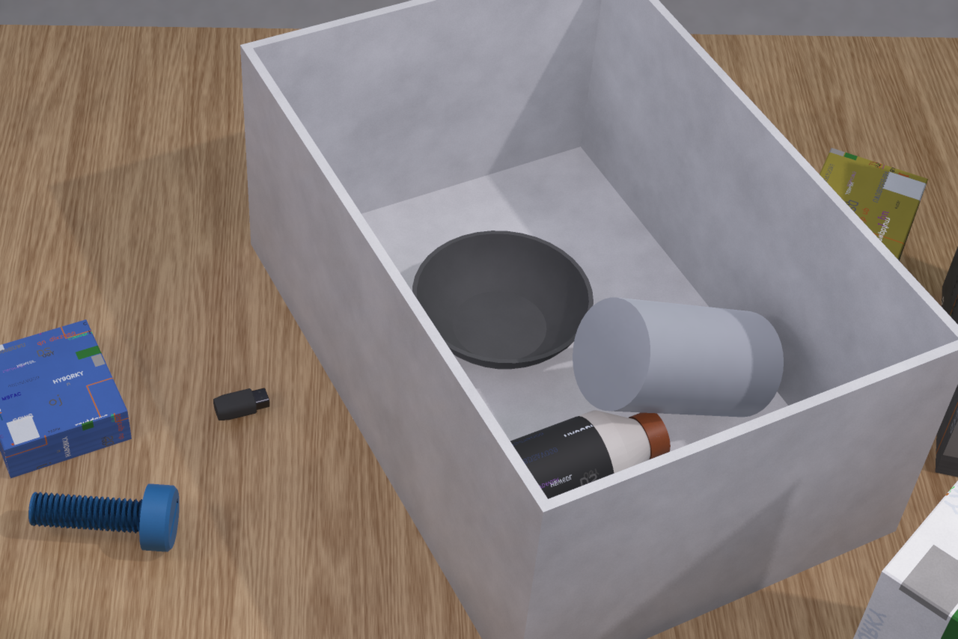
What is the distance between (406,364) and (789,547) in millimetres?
243

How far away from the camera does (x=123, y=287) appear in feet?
3.615

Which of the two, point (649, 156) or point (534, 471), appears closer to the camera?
point (534, 471)

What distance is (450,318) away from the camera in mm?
1090

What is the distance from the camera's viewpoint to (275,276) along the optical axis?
1.104 m

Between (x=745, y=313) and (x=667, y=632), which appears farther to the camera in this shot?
(x=745, y=313)

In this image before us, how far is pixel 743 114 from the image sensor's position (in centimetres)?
100.7

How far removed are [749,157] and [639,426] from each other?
17.7 cm

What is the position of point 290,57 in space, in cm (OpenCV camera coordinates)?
(-11.6, -16.1, 102.8)

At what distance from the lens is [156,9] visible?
2.597 metres

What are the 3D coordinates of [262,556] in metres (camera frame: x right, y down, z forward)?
(-0.125, 0.137, 0.967)

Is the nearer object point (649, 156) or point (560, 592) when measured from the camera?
point (560, 592)

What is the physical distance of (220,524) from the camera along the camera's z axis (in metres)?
0.980

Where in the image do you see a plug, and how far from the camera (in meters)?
[240,403], 1.027 meters

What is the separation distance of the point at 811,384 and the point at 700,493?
207 millimetres

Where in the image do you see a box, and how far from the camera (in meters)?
(57,399), 0.999 meters

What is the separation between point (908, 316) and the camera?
0.918 m

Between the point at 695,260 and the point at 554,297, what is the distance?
9.9cm

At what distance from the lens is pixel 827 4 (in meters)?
2.713
